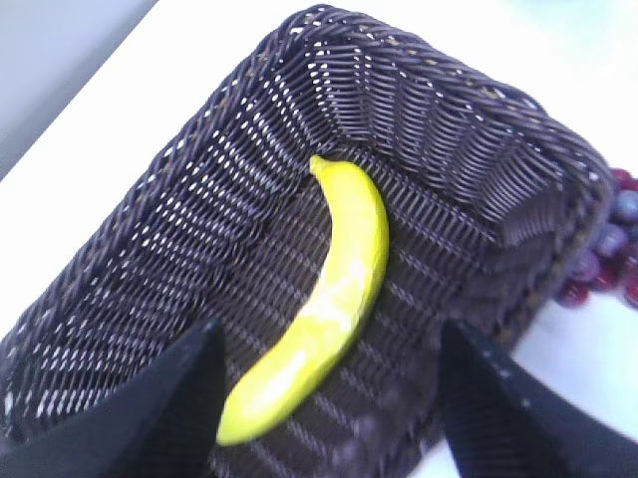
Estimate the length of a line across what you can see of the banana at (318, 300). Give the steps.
Physical size ≈ 16.3 cm
Opposite edges: (275, 425), (364, 171)
Size in the image = √((364 - 275)² + (425 - 171)²) = 269 px
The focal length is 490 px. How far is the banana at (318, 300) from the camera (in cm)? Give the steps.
Depth = focal length × physical size / size in the image = 490 × 16.3 / 269 = 29.7 cm
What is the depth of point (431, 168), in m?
0.302
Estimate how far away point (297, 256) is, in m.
0.324
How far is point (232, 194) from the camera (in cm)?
30.4
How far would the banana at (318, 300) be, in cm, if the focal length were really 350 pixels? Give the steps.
Depth = focal length × physical size / size in the image = 350 × 16.3 / 269 = 21.2 cm
